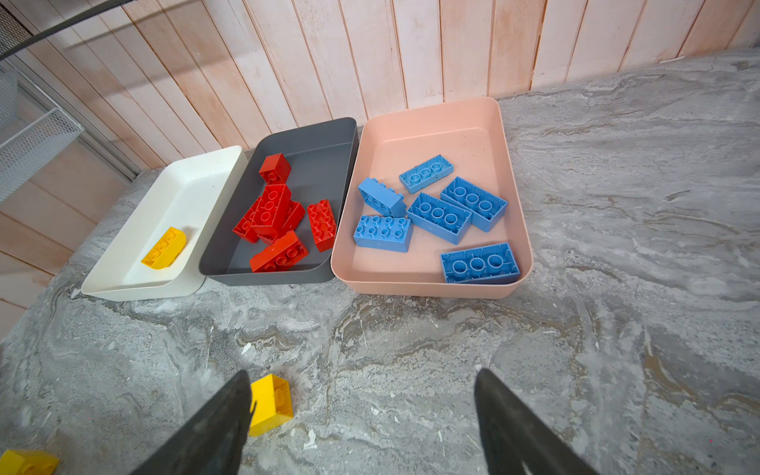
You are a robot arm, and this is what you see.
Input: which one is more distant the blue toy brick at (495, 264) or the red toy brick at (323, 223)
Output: The red toy brick
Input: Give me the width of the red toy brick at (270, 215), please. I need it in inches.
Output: 1.7 in
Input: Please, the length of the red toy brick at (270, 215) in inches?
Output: 2.9 in
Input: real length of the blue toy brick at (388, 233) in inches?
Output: 2.6 in
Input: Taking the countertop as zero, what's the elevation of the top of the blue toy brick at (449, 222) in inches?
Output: 1.1 in
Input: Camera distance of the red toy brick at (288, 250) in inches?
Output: 12.9 in
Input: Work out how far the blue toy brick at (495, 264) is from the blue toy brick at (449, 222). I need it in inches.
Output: 2.5 in
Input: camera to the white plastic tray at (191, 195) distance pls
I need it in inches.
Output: 20.3 in
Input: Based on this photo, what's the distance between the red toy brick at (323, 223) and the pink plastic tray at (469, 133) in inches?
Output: 9.7 in
